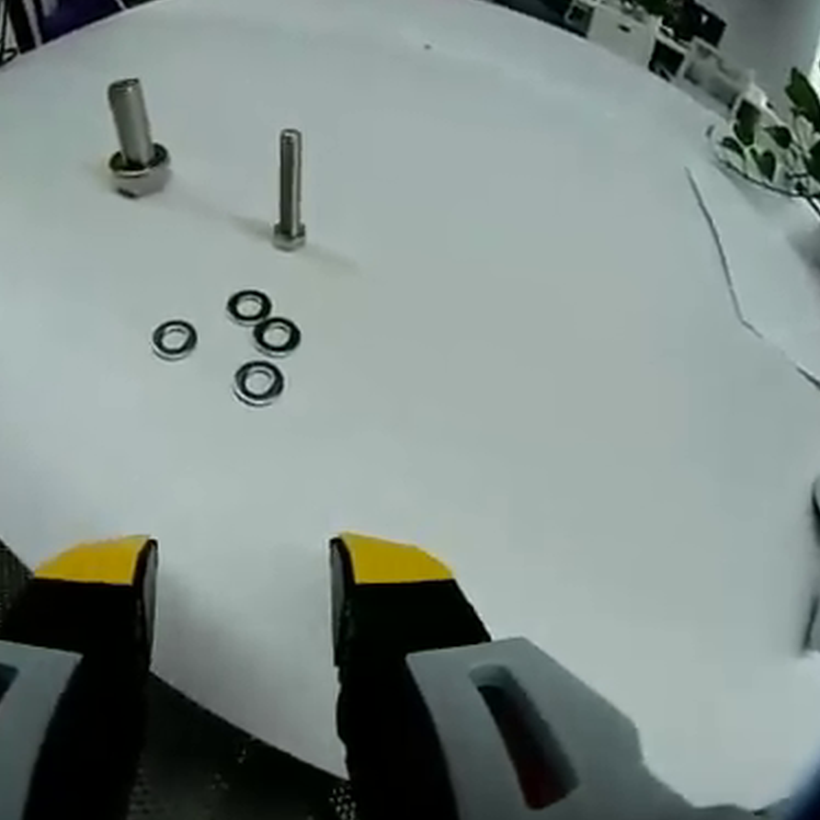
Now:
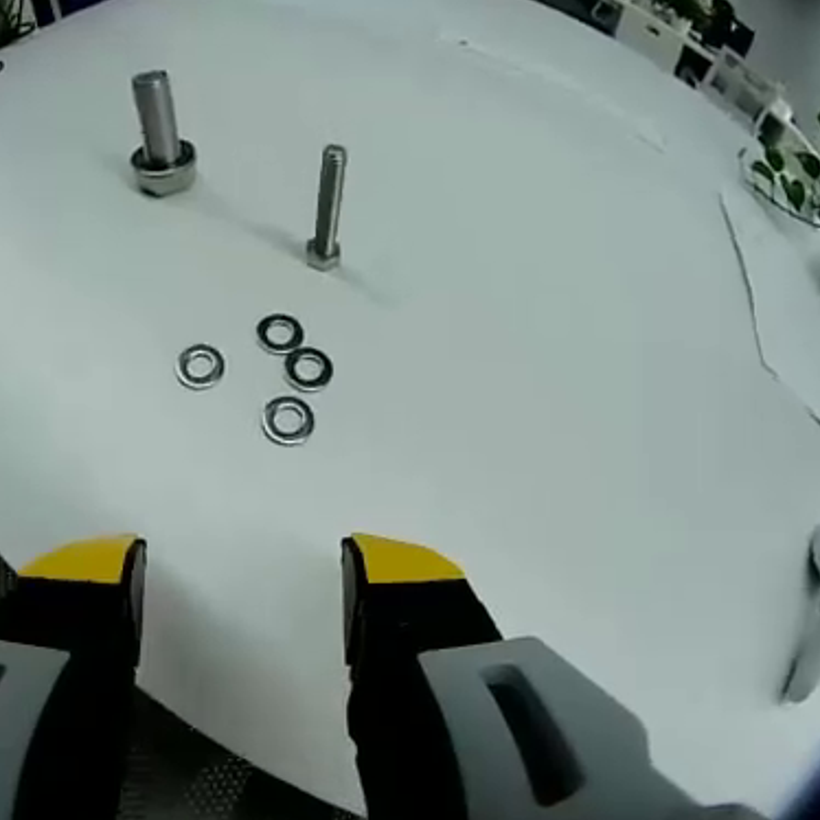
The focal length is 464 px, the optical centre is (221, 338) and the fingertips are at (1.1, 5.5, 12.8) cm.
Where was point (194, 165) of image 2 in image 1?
[167, 165]
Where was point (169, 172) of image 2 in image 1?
[144, 172]
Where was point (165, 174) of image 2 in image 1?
[140, 174]
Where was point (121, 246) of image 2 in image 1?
[100, 241]
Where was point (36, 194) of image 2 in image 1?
[21, 200]
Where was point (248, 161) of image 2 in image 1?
[221, 159]
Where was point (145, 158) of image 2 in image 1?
[122, 161]
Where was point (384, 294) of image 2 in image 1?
[352, 269]
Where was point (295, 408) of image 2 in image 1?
[265, 371]
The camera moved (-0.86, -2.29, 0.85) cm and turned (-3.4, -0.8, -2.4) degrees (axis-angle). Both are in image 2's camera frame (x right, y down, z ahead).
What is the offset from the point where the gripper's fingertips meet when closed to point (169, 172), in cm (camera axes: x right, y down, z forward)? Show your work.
In image 1: (144, 172)
Lens distortion: too large to triangulate
Estimated depth ≈ 23.5 cm
Right of the camera ≈ -2.8 cm
Down from the camera ≈ -8.9 cm
From the fingertips = (right, down, depth) - fingertips = (-2.8, -8.9, 23.5) - (1.1, 5.5, 12.8) = (-3.9, -14.4, 10.7) cm
Between the fingers? no
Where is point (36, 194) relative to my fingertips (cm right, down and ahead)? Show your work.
In image 1: (21, 200)
Lens distortion: too large to triangulate
Estimated depth ≈ 26.3 cm
Right of the camera ≈ -11.6 cm
Down from the camera ≈ -9.0 cm
From the fingertips = (right, down, depth) - fingertips = (-11.6, -9.0, 26.3) - (1.1, 5.5, 12.8) = (-12.7, -14.5, 13.5) cm
Between the fingers? no
